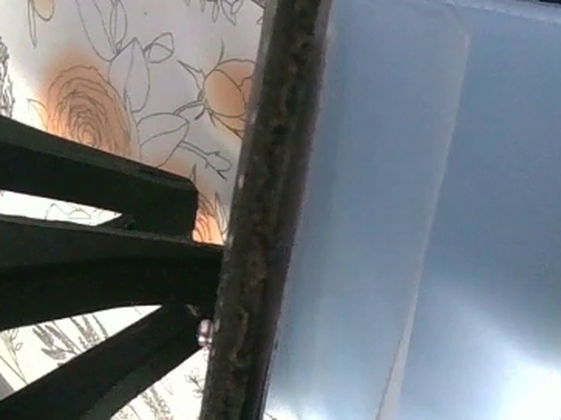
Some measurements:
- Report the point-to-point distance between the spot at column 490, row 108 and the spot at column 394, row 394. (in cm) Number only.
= 5.7
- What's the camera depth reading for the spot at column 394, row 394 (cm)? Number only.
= 12.6
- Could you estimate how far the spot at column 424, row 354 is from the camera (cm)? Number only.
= 12.1
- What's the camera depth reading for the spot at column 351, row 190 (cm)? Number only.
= 11.8
